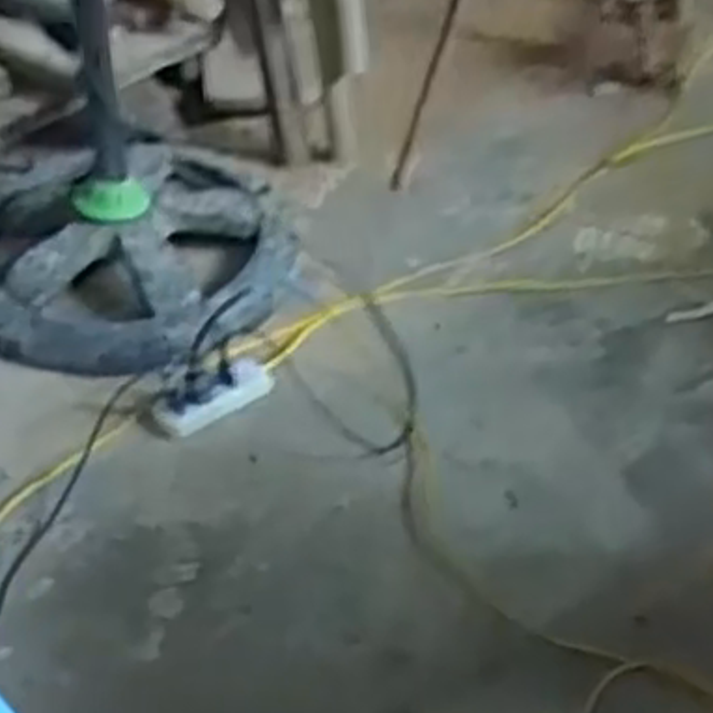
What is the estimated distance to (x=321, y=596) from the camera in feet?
4.378

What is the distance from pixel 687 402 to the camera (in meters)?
1.536

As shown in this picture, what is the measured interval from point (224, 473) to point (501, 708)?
40.0cm

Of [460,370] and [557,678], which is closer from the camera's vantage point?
[557,678]

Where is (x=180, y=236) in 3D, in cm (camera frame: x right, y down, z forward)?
(-24.2, -16.5, 174.2)

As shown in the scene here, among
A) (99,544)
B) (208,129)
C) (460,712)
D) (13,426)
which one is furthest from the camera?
(208,129)

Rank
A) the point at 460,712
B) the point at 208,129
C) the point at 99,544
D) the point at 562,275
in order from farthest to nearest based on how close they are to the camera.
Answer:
the point at 208,129
the point at 562,275
the point at 99,544
the point at 460,712

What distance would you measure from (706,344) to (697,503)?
0.314 metres

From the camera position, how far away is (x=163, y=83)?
6.564 ft

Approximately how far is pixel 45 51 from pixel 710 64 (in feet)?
3.567

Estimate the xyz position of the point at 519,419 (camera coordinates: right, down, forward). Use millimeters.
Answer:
(188, 74, 1542)

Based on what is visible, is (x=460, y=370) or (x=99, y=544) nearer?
(x=99, y=544)

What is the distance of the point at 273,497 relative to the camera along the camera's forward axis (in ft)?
4.628

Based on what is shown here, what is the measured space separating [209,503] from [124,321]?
0.327 meters

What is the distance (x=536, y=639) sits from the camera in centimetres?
129.3

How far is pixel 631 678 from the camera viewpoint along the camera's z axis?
1258mm

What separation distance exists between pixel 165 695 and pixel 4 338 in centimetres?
55.0

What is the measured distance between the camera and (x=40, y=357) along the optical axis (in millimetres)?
1590

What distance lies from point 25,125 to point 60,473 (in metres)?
0.543

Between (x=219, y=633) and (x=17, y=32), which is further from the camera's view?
(x=17, y=32)

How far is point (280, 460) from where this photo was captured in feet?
4.802

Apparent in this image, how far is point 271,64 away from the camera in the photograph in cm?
182.0

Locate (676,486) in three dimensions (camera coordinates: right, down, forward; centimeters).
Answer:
(33.3, 13.8, 141.1)
